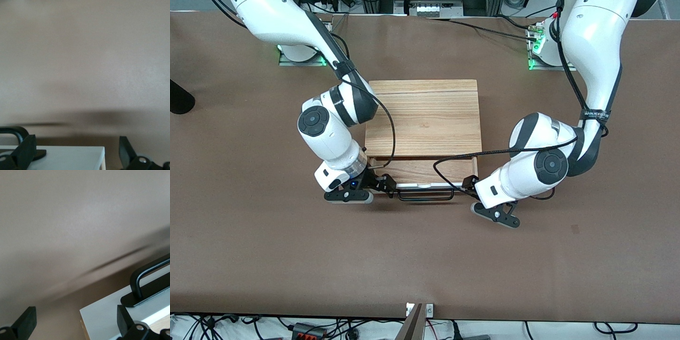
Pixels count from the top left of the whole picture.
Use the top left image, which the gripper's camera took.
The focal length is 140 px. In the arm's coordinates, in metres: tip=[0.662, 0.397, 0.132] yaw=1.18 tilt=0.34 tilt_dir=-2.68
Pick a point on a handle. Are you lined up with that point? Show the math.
Handle: at (8, 130)
Going straight down, the gripper lands at: (99, 122)
Error right in the image ≈ -0.143 m
Error up in the image ≈ -0.003 m
Image right, in the arm's axes = (cos(yaw), sin(yaw)) = (cos(1.18), sin(1.18)) = (0.381, 0.925)
Image up, in the arm's axes = (-sin(yaw), cos(yaw)) = (-0.925, 0.381)
Move = error right × image right + error up × image up = -0.143 × (0.381, 0.925) + (-0.003) × (-0.925, 0.381) = (-0.052, -0.133) m
Goal = tip + move = (0.662, 0.397) + (-0.052, -0.133) = (0.610, 0.264) m
Length of the move = √((-0.052)² + (-0.133)²) = 0.143 m
Lined up (within 0.02 m)? 0.143 ≥ 0.02, so no
